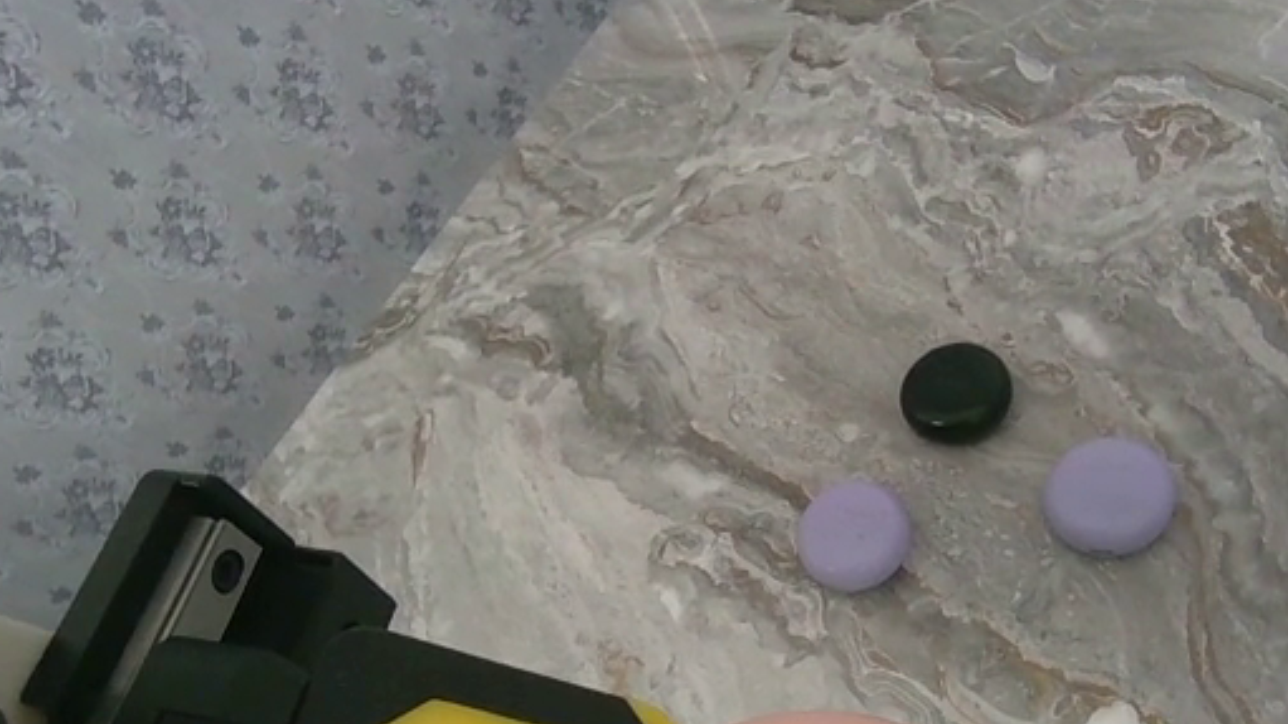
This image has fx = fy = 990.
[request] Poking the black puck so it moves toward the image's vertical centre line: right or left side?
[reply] Right
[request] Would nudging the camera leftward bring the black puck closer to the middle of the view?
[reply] No
